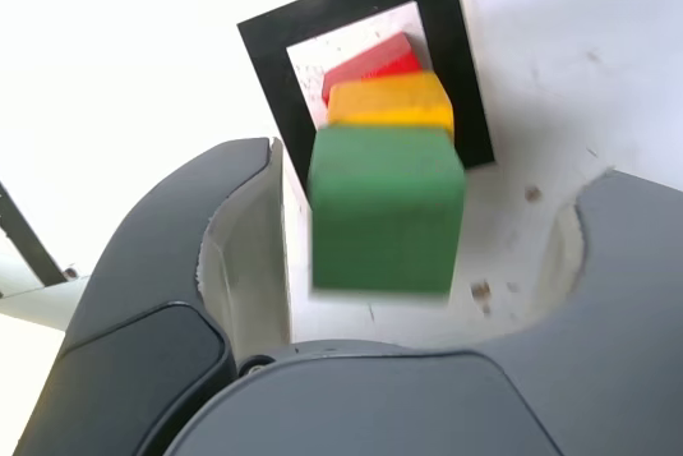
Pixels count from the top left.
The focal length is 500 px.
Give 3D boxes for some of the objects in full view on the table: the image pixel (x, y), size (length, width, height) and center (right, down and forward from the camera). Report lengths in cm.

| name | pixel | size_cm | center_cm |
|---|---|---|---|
| red cube | [395, 55] | [4.0, 1.0, 3.7] | [1.1, -7.0, 21.5] |

